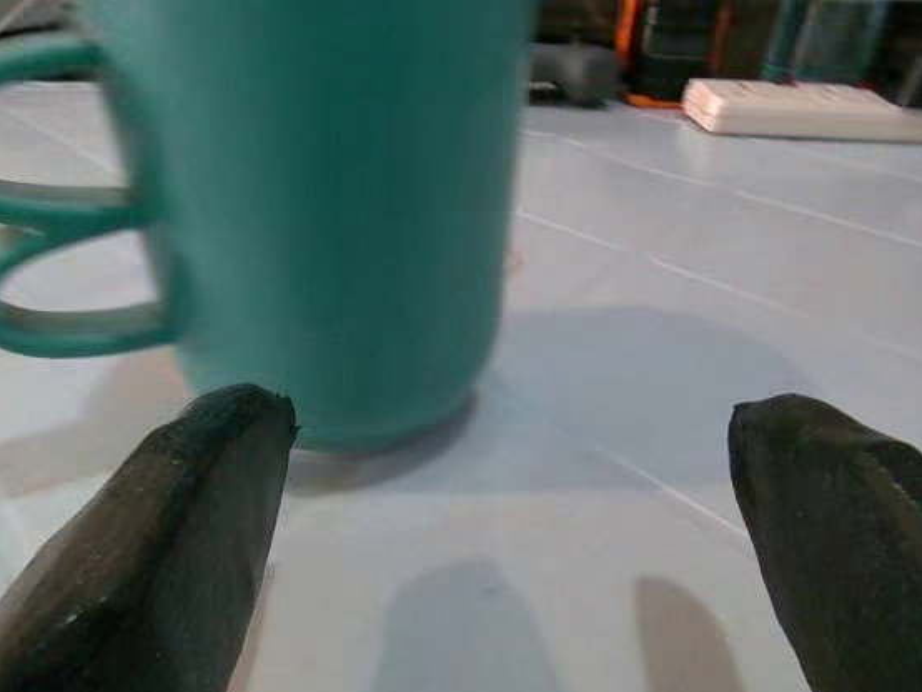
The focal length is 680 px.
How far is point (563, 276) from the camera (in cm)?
23.0
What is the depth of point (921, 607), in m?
0.06
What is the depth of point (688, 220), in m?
0.28
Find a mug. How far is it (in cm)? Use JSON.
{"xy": [318, 147], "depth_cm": 9.6}
